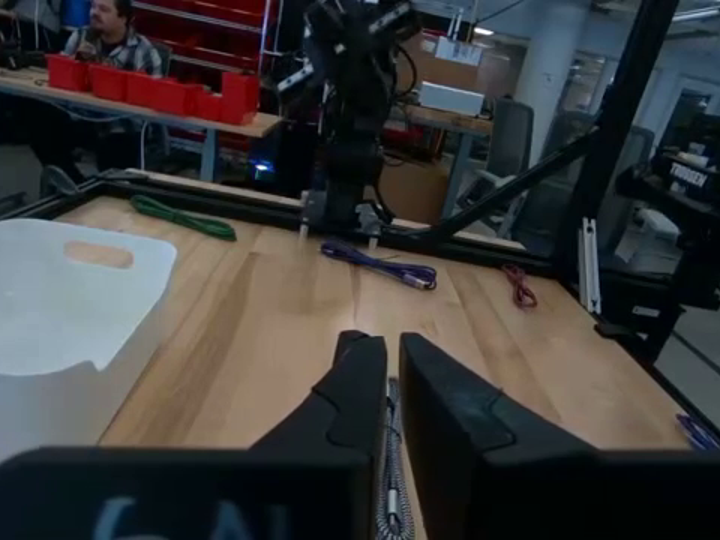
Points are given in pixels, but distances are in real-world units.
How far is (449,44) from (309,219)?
2.197m

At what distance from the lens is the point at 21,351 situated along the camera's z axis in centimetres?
35.8

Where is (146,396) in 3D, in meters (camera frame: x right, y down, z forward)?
(-0.155, 0.092, 0.346)

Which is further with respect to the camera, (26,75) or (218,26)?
(218,26)

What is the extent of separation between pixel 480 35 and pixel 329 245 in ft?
15.548

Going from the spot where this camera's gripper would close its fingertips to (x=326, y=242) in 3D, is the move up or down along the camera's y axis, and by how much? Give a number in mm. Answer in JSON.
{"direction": "up", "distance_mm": 61}

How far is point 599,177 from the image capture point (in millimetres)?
735

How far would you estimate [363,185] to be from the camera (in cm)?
74.3

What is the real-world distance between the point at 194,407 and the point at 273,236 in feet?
1.328

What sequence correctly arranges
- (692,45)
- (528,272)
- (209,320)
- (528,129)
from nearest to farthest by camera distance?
1. (209,320)
2. (528,272)
3. (528,129)
4. (692,45)

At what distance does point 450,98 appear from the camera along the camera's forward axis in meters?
2.275

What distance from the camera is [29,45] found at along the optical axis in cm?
281.1

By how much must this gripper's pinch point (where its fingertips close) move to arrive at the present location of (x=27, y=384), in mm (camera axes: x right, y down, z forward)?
(-169, 35, 119)

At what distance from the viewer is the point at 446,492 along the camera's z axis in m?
0.074

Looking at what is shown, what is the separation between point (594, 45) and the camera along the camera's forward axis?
4602 millimetres

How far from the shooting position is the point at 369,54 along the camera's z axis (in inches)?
21.63

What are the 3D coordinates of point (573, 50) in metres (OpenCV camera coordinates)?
(2.034, -2.093, 4.635)

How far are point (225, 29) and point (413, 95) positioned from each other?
204.2 cm

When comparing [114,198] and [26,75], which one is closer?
[114,198]

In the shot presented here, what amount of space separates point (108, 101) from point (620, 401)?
7.473 ft

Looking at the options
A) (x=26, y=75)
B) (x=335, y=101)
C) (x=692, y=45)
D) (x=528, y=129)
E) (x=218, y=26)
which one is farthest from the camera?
(x=692, y=45)

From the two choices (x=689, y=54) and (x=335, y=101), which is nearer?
(x=335, y=101)

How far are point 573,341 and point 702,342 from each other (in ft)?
9.172

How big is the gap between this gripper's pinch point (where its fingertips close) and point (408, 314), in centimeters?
46.5

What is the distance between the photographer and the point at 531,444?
6.1 centimetres

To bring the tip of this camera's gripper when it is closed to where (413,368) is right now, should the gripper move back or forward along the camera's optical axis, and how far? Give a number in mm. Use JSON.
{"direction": "back", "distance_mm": 19}

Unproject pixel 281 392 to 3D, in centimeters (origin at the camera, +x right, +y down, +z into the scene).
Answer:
(-6.3, 9.8, 38.6)
